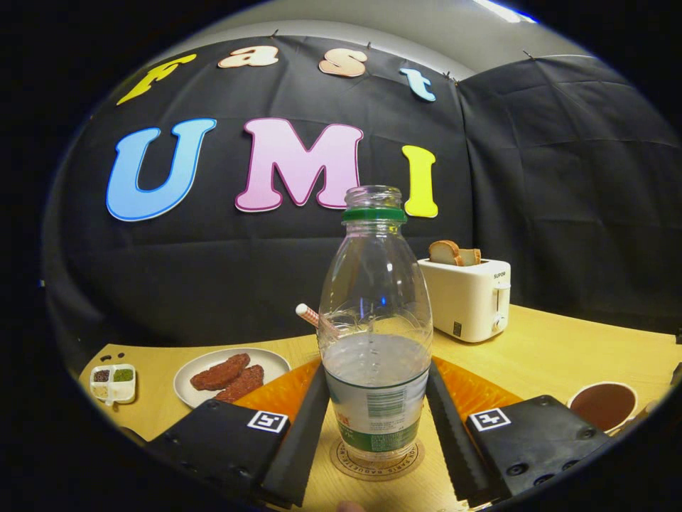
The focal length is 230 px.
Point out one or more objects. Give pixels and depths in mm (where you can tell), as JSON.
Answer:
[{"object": "round cork coaster", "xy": [347, 462]}, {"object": "red-and-white striped straw", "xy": [307, 313]}, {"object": "white toaster", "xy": [471, 299], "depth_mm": 333}, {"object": "brown-lined cup", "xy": [604, 405]}, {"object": "small condiment dish", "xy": [113, 382]}, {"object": "clear plastic bottle", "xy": [375, 313]}]

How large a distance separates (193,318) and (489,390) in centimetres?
57.0

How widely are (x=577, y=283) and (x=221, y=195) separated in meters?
1.208

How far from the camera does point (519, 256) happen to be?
0.778 metres

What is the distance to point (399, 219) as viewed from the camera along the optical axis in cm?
10.7

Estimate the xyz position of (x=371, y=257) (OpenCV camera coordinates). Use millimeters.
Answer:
(13, 1, 102)

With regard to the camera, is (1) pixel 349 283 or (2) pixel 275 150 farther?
(2) pixel 275 150

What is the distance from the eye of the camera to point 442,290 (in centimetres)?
39.7

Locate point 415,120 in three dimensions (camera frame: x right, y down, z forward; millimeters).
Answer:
(262, -624, 743)

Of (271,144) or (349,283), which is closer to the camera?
(349,283)

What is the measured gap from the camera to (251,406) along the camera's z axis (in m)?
0.081

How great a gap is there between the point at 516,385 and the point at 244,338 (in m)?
0.556

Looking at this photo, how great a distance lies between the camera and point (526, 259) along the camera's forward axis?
29.66 inches

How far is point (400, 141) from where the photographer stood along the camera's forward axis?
70.7 centimetres

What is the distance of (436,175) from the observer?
0.783 m

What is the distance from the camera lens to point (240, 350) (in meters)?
0.378

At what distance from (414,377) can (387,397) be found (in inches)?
0.70

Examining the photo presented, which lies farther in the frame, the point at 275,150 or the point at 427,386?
the point at 275,150
